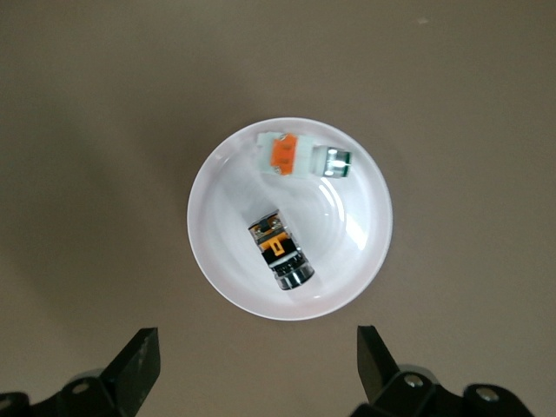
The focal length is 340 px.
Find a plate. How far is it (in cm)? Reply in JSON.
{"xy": [339, 217], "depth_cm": 31.2}
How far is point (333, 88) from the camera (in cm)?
30.6
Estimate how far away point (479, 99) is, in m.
0.30
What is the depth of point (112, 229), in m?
0.33
